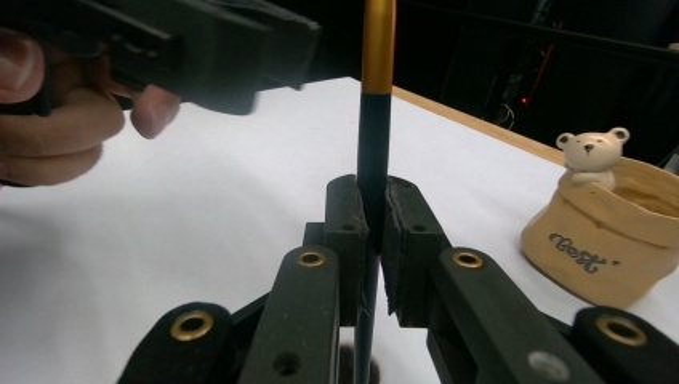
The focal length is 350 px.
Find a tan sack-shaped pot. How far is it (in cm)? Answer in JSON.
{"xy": [617, 232], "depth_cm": 19.8}
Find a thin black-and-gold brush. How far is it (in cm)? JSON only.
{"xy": [377, 88], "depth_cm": 8.4}
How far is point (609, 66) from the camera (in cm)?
139.1
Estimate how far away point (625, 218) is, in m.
0.19
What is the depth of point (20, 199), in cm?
27.5
